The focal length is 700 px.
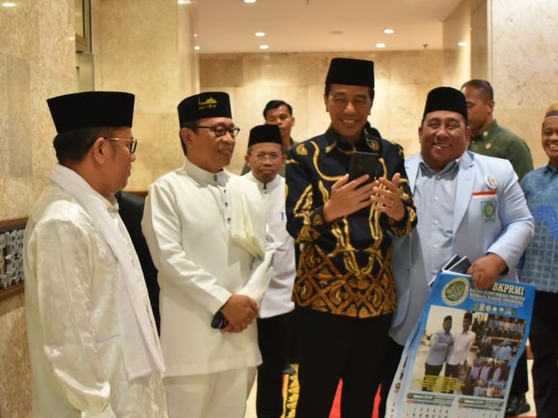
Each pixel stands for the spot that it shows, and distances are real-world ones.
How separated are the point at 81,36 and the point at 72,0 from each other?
3056mm

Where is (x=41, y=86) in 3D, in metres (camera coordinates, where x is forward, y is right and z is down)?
(2.54, -0.86, -0.44)

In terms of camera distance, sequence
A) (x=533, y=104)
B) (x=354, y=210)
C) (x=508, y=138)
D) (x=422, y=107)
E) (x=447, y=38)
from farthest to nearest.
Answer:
1. (x=422, y=107)
2. (x=447, y=38)
3. (x=533, y=104)
4. (x=508, y=138)
5. (x=354, y=210)

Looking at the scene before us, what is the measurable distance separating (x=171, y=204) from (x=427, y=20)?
865cm

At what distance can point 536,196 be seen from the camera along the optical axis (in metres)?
3.83

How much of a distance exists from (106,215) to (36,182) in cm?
73

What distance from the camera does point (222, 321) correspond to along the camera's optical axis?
2833mm

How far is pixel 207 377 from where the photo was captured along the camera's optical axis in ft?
9.43

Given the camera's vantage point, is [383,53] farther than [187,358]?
Yes

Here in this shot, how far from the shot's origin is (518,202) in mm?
2936

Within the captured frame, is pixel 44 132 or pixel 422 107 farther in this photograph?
pixel 422 107

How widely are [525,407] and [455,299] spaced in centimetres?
198

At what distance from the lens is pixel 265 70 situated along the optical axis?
44.3ft

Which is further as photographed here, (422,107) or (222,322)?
(422,107)

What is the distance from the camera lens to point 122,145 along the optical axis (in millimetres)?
1951

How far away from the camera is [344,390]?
275 centimetres

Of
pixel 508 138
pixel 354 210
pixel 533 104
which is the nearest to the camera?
pixel 354 210

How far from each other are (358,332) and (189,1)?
16.9 ft

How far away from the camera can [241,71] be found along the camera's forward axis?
44.5ft

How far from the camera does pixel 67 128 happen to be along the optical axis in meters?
1.92

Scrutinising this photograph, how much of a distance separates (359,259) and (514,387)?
206 cm

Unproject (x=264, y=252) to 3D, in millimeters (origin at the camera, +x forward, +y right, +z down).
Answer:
(3031, -64, 188)

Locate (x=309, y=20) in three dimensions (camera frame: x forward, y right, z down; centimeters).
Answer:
(1047, 46, -284)
